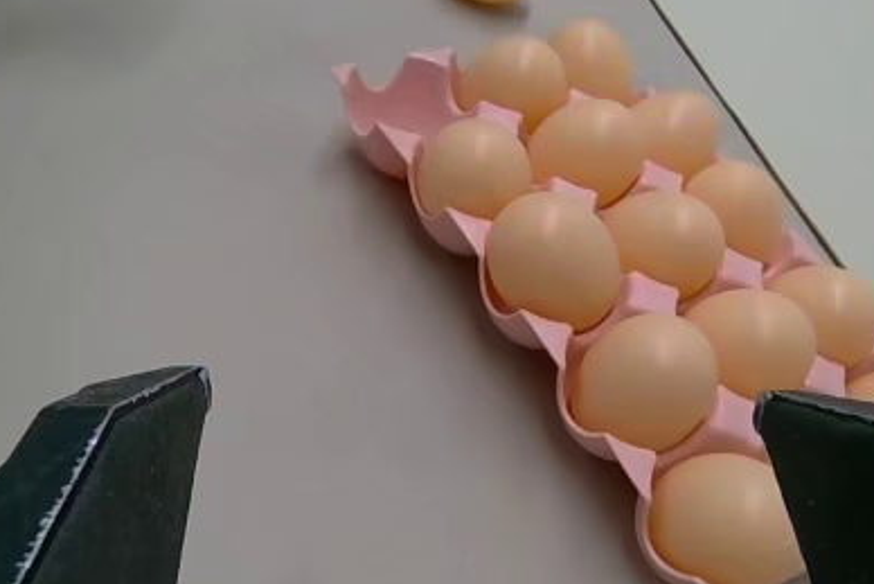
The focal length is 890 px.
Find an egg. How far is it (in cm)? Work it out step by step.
Position in the image: (553, 260)
Endpoints: (490, 235), (621, 279)
Apparent span = √((621 − 490)² + (279 − 235)²) = 138 px
True span ≈ 4.3 cm
Distance from the camera = focal length × true span / apparent span = 890 × 4.3 / 138 = 27.7 cm
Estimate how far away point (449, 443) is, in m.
0.271
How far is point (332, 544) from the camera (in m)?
0.237
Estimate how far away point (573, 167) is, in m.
0.316
